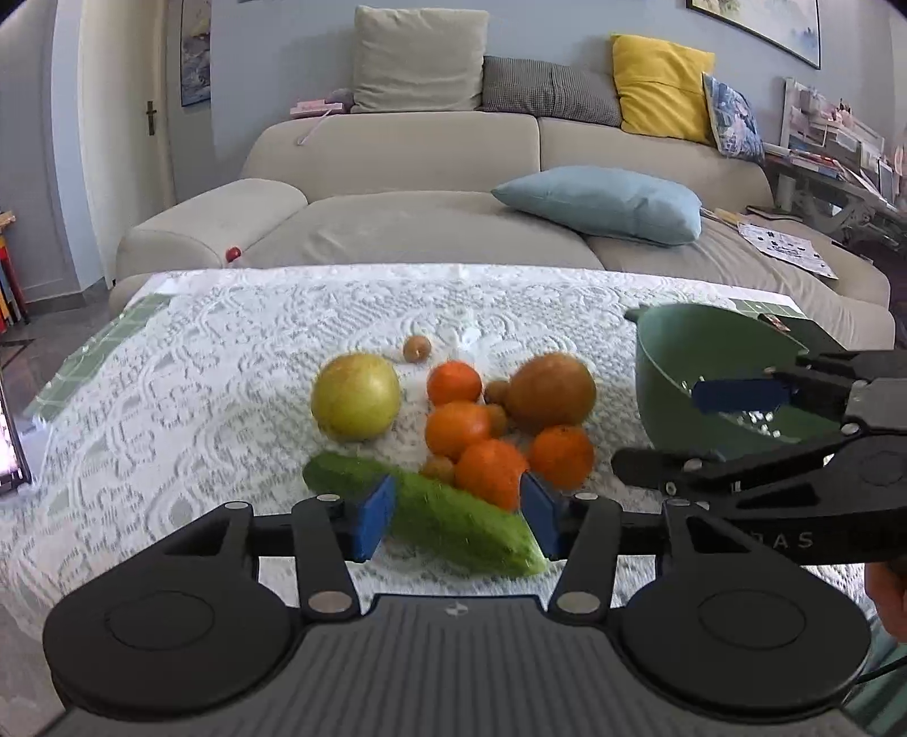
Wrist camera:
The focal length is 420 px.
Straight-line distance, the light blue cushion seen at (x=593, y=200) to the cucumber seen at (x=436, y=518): 77cm.
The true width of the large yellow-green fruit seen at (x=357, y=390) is 6cm.
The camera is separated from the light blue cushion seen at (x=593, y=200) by 78cm.
